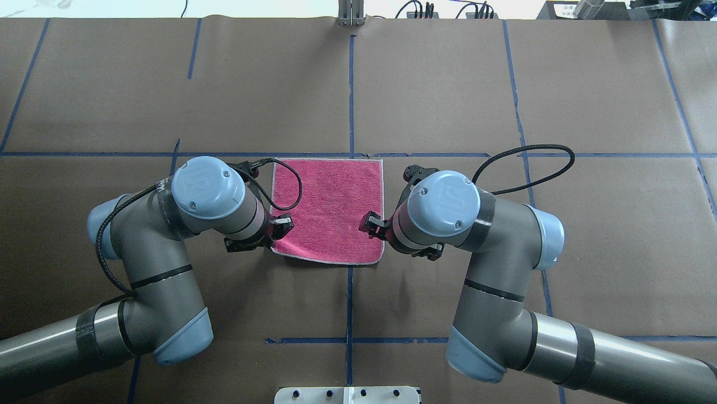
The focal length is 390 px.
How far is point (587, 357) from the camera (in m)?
0.454
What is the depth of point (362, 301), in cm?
78.6
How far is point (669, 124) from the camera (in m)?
0.933
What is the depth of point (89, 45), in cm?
99.2
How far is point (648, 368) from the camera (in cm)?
45.2
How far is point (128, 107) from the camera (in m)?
0.937
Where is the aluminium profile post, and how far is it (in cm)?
(350, 13), 99.2 cm
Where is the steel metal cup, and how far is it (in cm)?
(585, 9), 107.8 cm
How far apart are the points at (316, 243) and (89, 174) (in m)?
0.531
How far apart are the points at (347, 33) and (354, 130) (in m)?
0.287
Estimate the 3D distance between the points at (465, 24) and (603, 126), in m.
0.427
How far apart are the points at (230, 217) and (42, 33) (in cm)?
94.5
